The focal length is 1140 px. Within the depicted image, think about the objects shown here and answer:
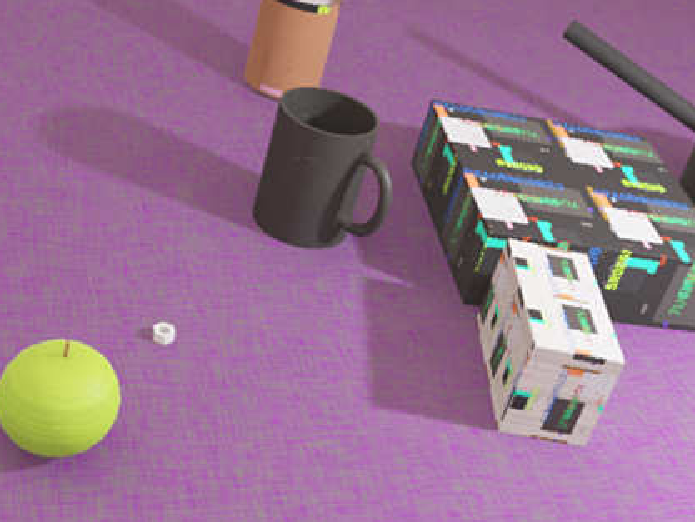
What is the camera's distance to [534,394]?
755mm

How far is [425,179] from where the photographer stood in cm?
101.7

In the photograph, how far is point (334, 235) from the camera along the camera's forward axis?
2.968 feet

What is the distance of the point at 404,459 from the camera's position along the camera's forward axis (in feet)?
2.386

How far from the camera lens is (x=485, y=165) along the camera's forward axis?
3.099 feet

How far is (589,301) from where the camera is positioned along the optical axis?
2.603 ft

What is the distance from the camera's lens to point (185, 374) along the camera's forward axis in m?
0.743

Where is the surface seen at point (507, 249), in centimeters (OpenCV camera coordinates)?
(11.8, -0.9, 83.3)

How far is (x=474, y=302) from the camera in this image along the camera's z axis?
89.1 centimetres

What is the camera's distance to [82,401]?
62.6cm
